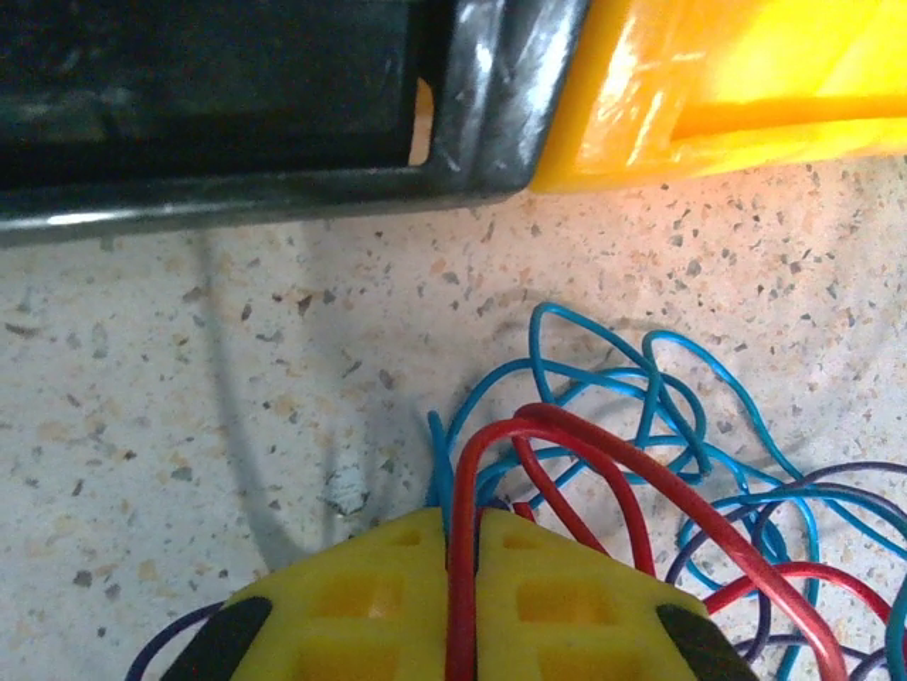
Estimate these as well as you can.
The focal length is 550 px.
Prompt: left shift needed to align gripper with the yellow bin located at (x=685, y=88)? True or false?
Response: false

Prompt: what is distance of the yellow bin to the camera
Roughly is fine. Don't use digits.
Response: six centimetres

